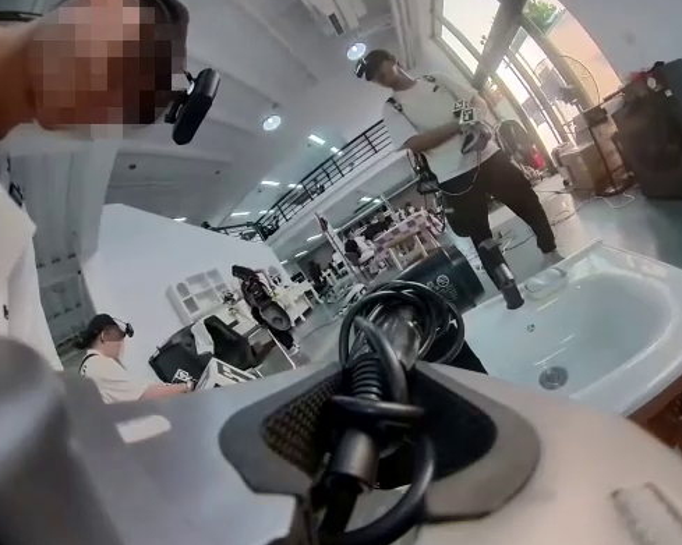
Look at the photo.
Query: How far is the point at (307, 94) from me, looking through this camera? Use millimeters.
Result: 5120 mm
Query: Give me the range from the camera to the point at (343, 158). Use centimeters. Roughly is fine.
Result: 611 cm
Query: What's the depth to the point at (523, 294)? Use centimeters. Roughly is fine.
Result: 38 cm
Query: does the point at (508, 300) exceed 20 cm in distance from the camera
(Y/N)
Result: Y
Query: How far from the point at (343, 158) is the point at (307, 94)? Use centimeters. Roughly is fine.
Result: 228 cm
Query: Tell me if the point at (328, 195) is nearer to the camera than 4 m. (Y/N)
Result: N
